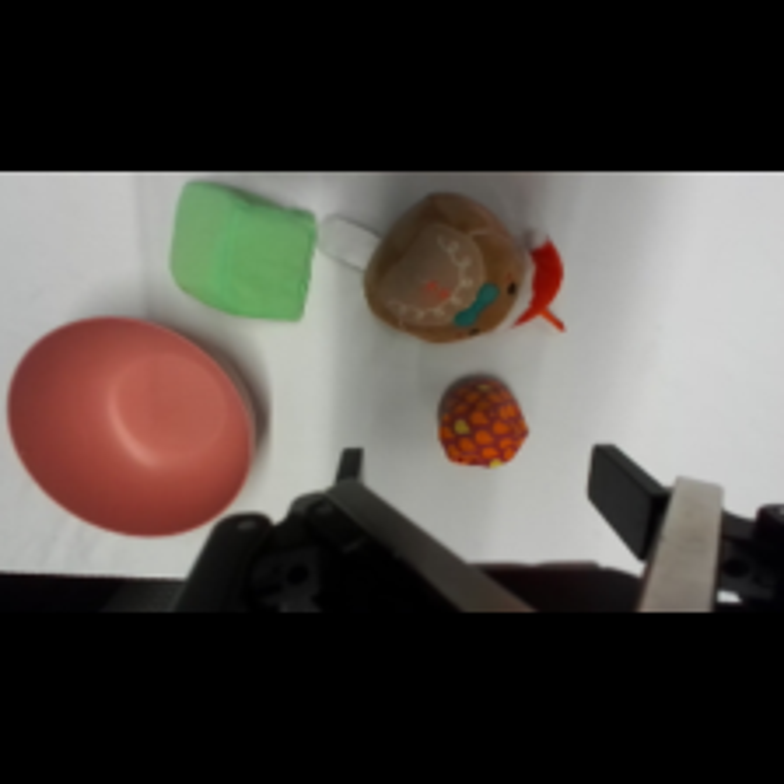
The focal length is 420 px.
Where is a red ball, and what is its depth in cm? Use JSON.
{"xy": [484, 421], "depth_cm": 31.6}
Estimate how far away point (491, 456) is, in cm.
32.2
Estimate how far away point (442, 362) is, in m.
0.357
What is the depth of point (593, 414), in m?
0.374
